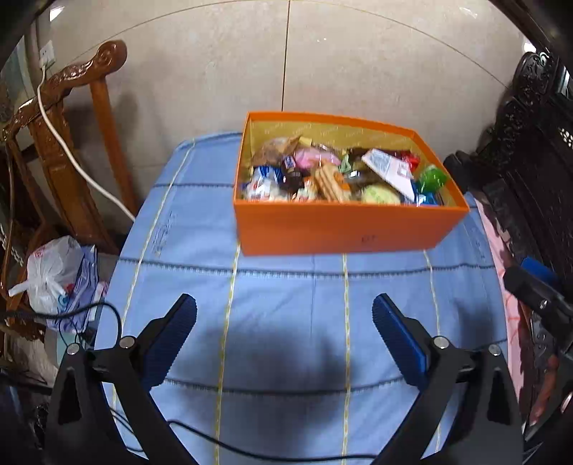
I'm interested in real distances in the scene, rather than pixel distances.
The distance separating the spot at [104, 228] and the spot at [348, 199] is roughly 61.8 centimeters.
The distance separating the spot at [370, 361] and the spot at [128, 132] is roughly 71.0 centimeters.
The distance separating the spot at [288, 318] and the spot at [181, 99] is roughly 48.0 centimeters.
